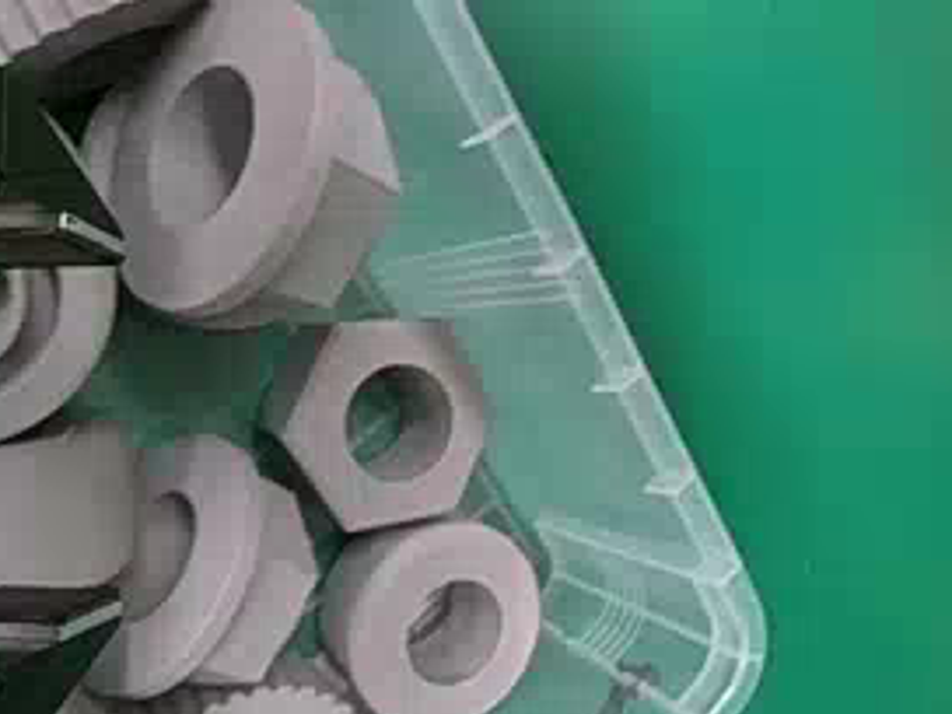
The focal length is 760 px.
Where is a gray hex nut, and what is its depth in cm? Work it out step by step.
Pixel: (400, 484)
Endpoints: (267, 427), (484, 427)
Size in pixels = 484 - 267 = 217 px
Real size ≈ 9.4 cm
Distance = focal length × real size / size in pixels = 760 × 9.4 / 217 = 32.9 cm
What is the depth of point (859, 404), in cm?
54.5
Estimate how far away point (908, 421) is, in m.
0.572
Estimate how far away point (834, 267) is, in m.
0.517
